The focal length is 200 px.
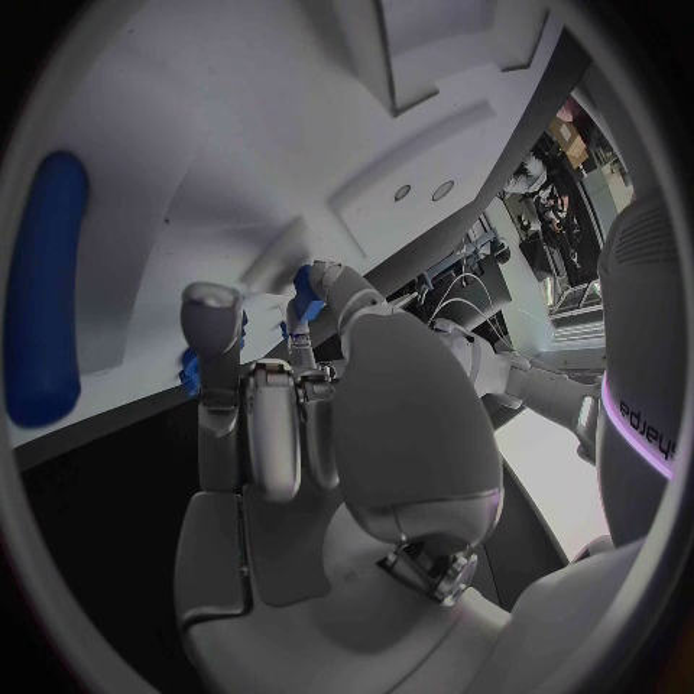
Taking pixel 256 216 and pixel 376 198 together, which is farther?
pixel 376 198

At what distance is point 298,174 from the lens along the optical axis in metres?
0.07

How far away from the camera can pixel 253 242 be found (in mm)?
88

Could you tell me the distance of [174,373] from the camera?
14.7 centimetres

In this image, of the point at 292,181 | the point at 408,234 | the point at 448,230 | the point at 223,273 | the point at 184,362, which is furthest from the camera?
the point at 448,230

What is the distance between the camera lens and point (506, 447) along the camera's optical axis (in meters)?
1.60

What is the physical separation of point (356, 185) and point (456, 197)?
0.455ft

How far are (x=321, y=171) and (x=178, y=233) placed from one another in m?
0.06

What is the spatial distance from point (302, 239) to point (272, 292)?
0.152ft

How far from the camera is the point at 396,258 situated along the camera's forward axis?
0.915ft

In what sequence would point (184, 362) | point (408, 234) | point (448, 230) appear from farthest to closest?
point (448, 230), point (408, 234), point (184, 362)

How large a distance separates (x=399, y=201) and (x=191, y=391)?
0.739 ft

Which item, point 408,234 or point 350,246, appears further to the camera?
point 408,234

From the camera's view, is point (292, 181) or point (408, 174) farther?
point (408, 174)

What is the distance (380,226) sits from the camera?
0.457 feet

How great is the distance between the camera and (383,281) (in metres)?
0.37

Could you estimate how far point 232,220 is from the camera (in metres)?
0.07

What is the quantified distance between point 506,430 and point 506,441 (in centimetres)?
15.4

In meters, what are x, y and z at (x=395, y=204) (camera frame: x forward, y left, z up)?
(0.119, -0.037, 0.079)

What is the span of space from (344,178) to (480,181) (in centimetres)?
17.9

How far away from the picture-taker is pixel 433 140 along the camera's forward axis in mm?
75

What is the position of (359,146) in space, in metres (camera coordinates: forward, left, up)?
(0.069, -0.008, 0.071)

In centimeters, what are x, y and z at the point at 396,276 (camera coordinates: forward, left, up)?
(40.2, -12.0, 12.1)
